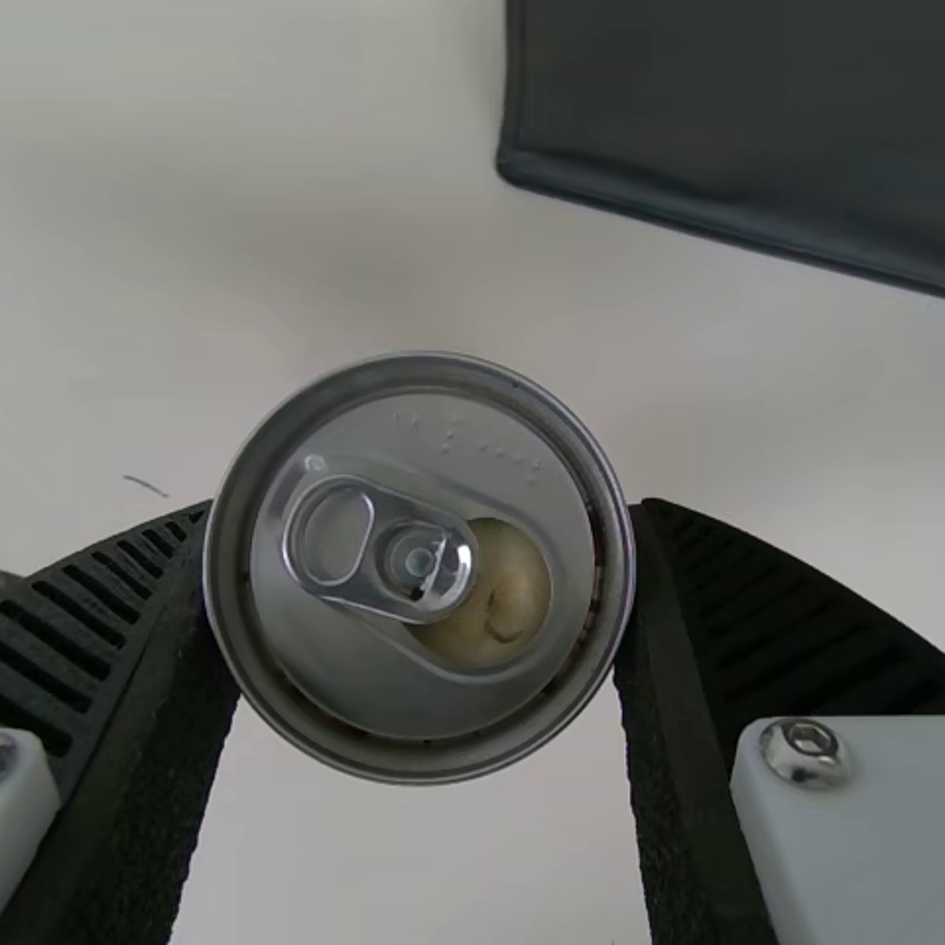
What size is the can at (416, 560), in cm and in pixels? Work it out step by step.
Physical span ≈ 5.4 cm
Edge pixels: (325, 378), (517, 761)
Span in the image = sqrt((517 - 325)^2 + (761 - 378)^2) = 428 px
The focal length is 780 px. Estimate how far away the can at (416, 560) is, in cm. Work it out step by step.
Distance = focal length * physical span / span in the image = 780 * 5.4 / 428 = 9.8 cm
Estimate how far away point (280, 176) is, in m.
0.39
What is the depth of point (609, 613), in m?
0.10
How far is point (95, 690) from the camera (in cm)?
7.9
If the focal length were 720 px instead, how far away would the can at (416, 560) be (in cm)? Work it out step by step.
Distance = focal length * physical span / span in the image = 720 * 5.4 / 428 = 9.1 cm
